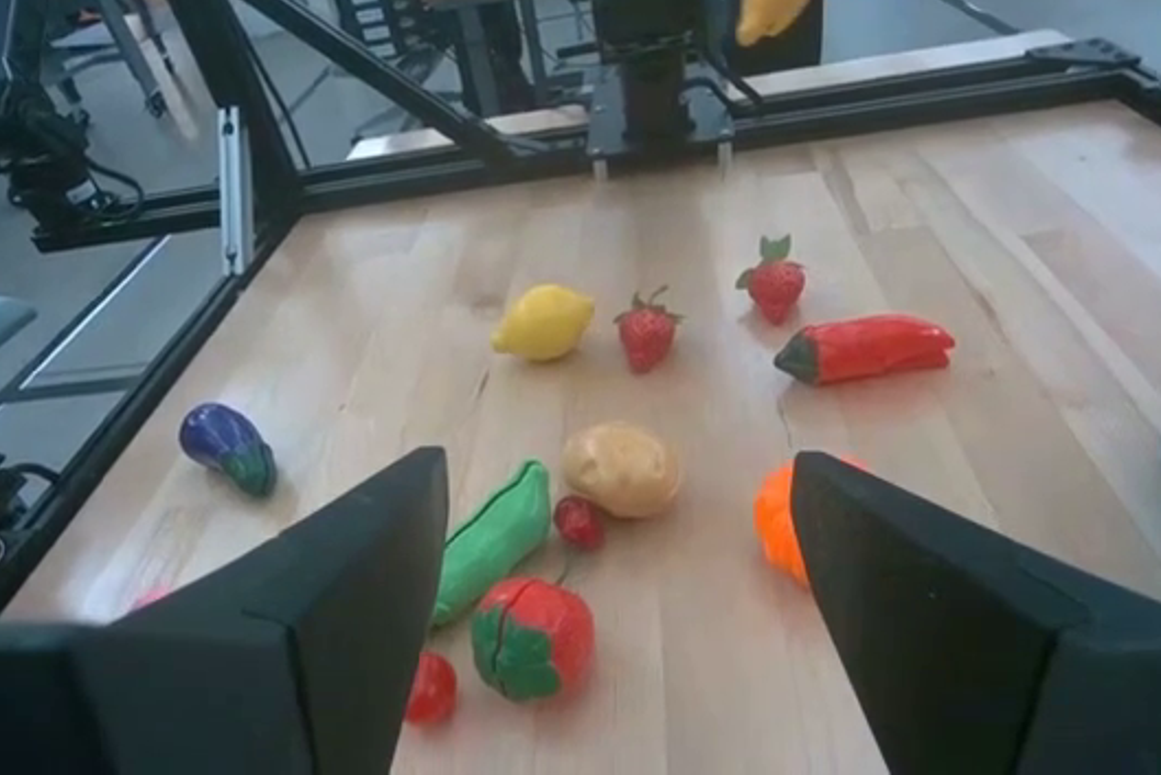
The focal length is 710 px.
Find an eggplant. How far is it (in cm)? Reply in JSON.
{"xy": [229, 444], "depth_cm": 38.3}
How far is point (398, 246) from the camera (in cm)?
60.0
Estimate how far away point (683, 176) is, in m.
0.602
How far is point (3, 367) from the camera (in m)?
2.503
